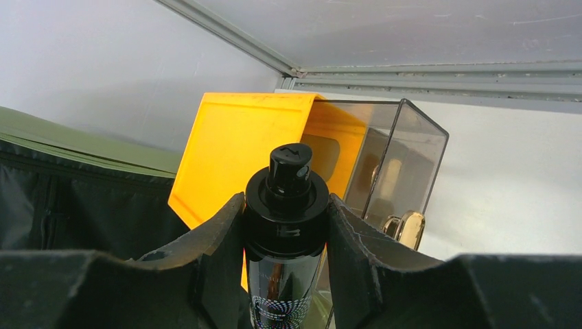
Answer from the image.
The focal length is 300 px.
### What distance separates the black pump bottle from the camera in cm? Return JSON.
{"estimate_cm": 11}

